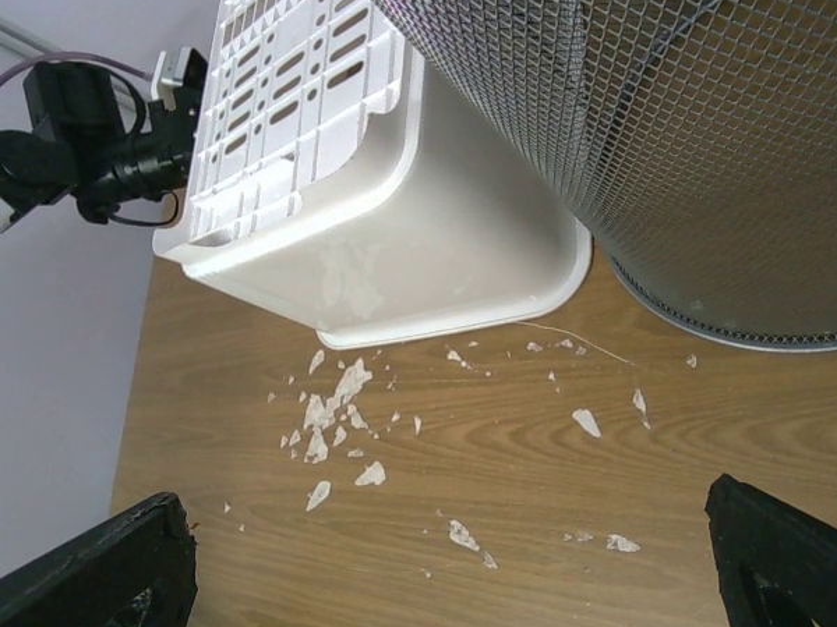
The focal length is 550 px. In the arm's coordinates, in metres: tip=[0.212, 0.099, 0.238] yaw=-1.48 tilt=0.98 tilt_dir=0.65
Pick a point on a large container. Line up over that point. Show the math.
Large container: pixel (357, 204)
Spot straight below the gripper: (741, 509)
Offset right in the picture ≈ -0.119 m
Offset up in the picture ≈ 0.146 m
Picture right, in the arm's axes = (cos(yaw), sin(yaw)) = (cos(-1.48), sin(-1.48)) = (0.091, -0.996)
Picture up, in the arm's axes = (-sin(yaw), cos(yaw)) = (0.996, 0.091)
Move = offset right · picture right + offset up · picture up = -0.119 · (0.091, -0.996) + 0.146 · (0.996, 0.091) = (0.135, 0.132) m
Goal = tip + move = (0.212, 0.099) + (0.135, 0.132) = (0.347, 0.231) m
Distance to move = √(0.135² + 0.132²) = 0.189 m
Lined up to begin with (within 0.02 m)? 0.189 ≥ 0.02, so no
